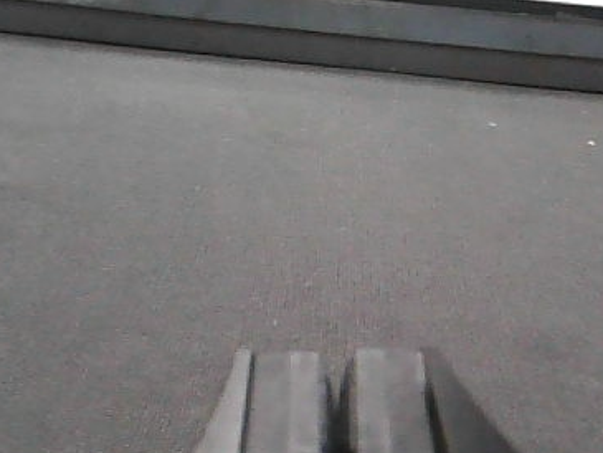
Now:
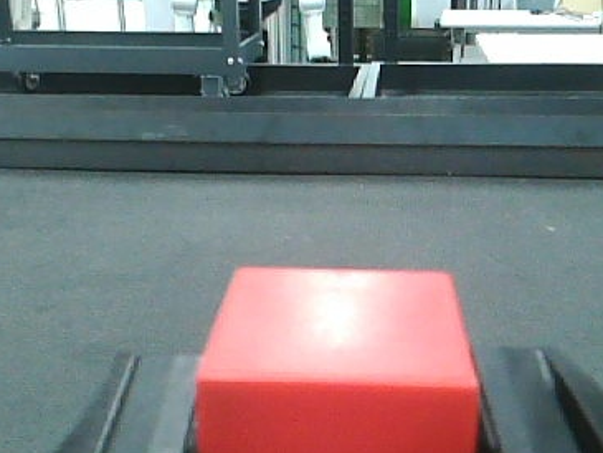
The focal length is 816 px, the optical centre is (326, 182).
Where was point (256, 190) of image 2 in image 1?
[190, 67]
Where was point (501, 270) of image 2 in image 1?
[440, 154]
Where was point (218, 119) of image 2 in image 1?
out of view
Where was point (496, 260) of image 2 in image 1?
[436, 146]
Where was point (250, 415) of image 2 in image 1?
out of view
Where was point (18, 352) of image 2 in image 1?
out of view
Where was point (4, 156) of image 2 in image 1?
out of view
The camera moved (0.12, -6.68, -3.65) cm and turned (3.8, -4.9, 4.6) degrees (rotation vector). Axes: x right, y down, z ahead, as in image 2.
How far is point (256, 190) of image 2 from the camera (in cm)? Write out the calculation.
Match in image 1: (190, 67)
Lens distortion: small
Without the rotation = (190, 67) rotated by (-3.8, 4.9, -4.6) degrees = (255, 131)
Parallax in y = 131 − 190 = -59 px
Pixels from centre = 131 − 182 = -51 px
Depth = (focal length × move down − pixels from centre × move ahead) ÷ parallax = (816 × (-6.68) − (-51) × (-3.65)) ÷ (-59) = (-5450.88 − 186.15) ÷ (-59) = -5637.03 ÷ (-59) = 95.5 cm
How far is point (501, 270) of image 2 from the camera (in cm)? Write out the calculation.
Match in image 1: (440, 154)
Lens distortion: small
Without the rotation = (440, 154) rotated by (-3.8, 4.9, -4.6) degrees = (512, 196)
Parallax in y = 196 − 270 = -74 px
Pixels from centre = 196 − 182 = 14 px
Depth = (focal length × move down − pixels from centre × move ahead) ÷ parallax = (816 × (-6.68) − 14 × (-3.65)) ÷ (-74) = (-5450.88 − (-51.1)) ÷ (-74) = -5399.78 ÷ (-74) = 73.0 cm
